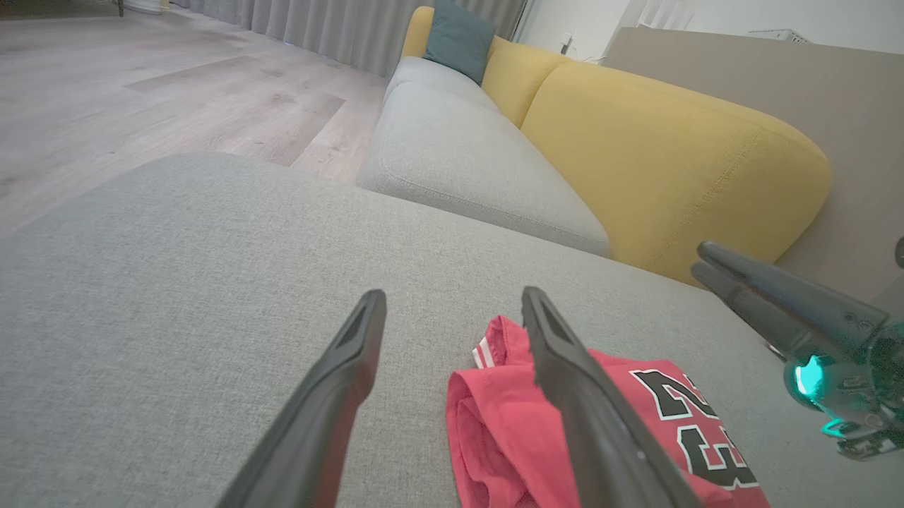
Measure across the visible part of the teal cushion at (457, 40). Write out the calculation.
Real size: about 43.4 cm
Edge pixels: (430, 33), (489, 48)
Apparent size = sqrt((489 - 430)^2 + (48 - 33)^2) = 61 px
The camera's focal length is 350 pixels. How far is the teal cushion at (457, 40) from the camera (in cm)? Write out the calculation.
Distance from the camera = focal length * real size / apparent size = 350 * 43.4 / 61 = 249.0 cm
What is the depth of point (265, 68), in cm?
216.7
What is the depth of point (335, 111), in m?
1.93
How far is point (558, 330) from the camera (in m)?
0.09
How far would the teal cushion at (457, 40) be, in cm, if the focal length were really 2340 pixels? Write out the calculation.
Distance from the camera = focal length * real size / apparent size = 2340 * 43.4 / 61 = 1664.9 cm
